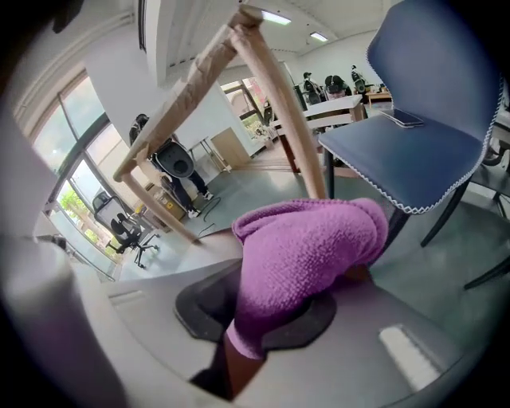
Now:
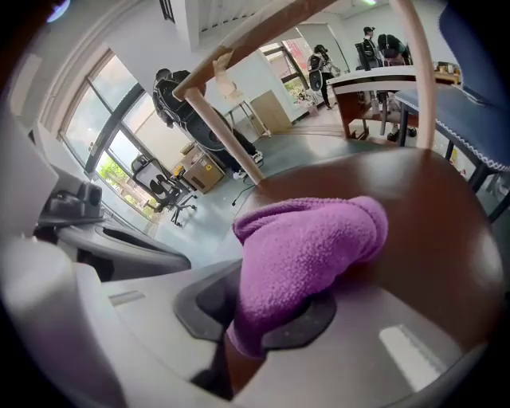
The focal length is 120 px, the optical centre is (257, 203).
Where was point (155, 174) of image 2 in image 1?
[116, 212]
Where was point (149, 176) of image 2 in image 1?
[110, 214]
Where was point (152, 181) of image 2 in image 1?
[113, 220]
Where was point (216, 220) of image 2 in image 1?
[180, 260]
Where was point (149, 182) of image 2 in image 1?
[110, 222]
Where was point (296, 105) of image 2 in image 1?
[253, 140]
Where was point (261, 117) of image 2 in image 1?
[222, 153]
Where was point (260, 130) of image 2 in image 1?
[221, 166]
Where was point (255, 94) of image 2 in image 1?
[215, 131]
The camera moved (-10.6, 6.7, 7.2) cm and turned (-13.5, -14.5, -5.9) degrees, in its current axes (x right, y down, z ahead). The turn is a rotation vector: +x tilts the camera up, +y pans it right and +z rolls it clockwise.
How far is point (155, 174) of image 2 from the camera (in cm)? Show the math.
Same point in image 1: (116, 212)
Lens distortion: too large to triangulate
Depth by eye ~ 145.9 cm
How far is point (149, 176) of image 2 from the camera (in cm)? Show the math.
Same point in image 1: (110, 214)
Lens distortion: too large to triangulate
Depth by eye ~ 142.2 cm
